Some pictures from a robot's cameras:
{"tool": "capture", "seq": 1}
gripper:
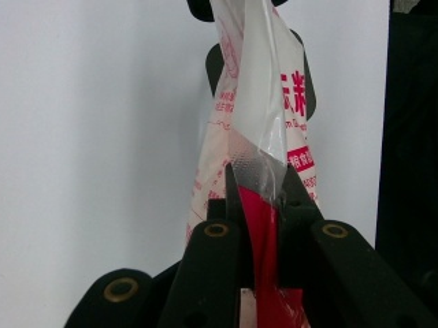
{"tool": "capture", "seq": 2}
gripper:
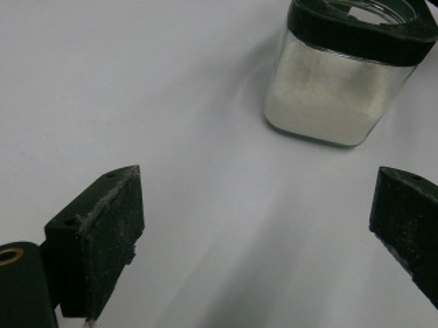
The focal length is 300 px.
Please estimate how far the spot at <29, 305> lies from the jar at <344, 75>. 6.4 inches
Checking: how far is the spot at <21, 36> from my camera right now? 9.8 inches
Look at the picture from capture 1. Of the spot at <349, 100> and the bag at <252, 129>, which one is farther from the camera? the spot at <349, 100>
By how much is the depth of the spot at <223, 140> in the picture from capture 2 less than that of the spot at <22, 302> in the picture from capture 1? 5.8 inches
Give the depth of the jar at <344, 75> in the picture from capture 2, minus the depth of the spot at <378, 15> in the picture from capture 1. -4.9 inches
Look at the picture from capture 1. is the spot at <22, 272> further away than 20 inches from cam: nope
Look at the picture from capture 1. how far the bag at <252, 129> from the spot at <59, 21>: 12.4 inches
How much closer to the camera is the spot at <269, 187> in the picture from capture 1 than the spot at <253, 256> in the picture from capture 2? 2.2 inches
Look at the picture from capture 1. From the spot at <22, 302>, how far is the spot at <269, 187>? 14.8 inches
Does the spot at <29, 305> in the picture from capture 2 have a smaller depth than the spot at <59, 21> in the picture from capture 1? yep
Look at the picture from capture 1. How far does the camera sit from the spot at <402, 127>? 14.4 inches
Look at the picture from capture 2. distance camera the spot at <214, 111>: 8.3 inches
